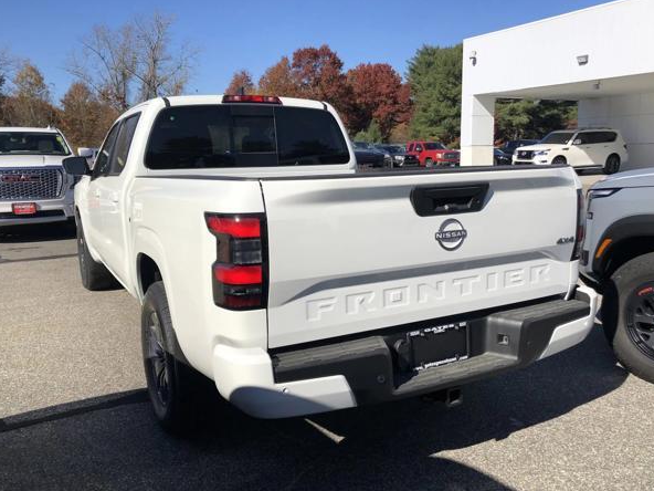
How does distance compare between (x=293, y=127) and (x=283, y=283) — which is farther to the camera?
(x=293, y=127)

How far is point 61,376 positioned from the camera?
170 inches

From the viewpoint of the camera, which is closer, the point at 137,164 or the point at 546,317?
the point at 546,317

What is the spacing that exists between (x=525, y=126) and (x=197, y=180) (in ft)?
186

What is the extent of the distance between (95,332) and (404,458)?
11.1 ft

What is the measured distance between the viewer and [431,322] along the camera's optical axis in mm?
2821

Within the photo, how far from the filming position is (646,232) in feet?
13.1

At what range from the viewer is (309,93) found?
67.4 m

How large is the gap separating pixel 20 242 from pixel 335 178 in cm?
1012

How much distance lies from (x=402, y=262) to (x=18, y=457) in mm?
2313

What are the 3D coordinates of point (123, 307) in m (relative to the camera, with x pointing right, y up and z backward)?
(-2.10, -0.64, -6.12)

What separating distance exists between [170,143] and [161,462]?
7.20ft

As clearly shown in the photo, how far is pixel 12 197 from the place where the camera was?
33.8 feet

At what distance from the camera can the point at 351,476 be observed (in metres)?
2.96

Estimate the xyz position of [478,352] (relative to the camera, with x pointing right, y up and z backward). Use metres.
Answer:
(0.76, -0.53, -2.97)

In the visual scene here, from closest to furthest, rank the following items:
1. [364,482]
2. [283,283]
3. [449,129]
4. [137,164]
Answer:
[283,283] → [364,482] → [137,164] → [449,129]

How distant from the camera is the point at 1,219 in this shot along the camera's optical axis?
1019cm

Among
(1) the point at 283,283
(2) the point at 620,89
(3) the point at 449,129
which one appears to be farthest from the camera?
(3) the point at 449,129

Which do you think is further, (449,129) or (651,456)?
(449,129)

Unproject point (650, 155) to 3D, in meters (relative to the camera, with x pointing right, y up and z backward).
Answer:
(13.15, 3.67, -24.01)

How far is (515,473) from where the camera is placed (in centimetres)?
295

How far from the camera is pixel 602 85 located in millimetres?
20581

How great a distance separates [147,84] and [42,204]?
2476cm
